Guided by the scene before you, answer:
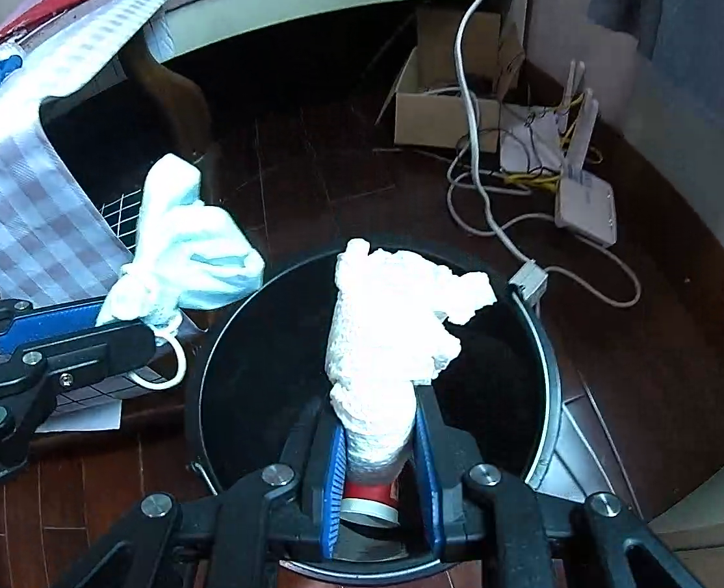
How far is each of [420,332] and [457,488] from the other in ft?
0.145

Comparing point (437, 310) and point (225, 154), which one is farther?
point (225, 154)

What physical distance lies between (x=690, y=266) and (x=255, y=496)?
0.722m

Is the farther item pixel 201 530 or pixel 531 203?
pixel 531 203

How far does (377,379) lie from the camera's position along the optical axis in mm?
97

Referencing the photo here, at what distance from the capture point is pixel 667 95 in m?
0.455

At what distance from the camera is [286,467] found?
0.258ft

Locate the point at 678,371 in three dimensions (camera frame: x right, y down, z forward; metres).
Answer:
(0.448, 0.111, 0.428)

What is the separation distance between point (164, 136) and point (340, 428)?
721mm

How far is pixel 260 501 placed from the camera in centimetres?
6.8

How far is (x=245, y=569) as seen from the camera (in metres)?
0.051

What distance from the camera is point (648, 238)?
555 mm

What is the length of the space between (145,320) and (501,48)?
3.010 feet

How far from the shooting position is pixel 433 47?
0.767 m

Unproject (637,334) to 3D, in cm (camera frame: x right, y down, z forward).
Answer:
(39.4, 5.8, 47.1)

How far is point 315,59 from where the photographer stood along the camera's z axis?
33.86 inches

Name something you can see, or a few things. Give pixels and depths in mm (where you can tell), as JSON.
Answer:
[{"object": "white router", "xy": [585, 212], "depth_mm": 556}, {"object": "tissue wad", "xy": [391, 316], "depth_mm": 109}, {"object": "bin", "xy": [545, 355], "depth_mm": 229}, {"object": "mask", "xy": [183, 251], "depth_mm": 132}, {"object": "red can", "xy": [372, 498]}]
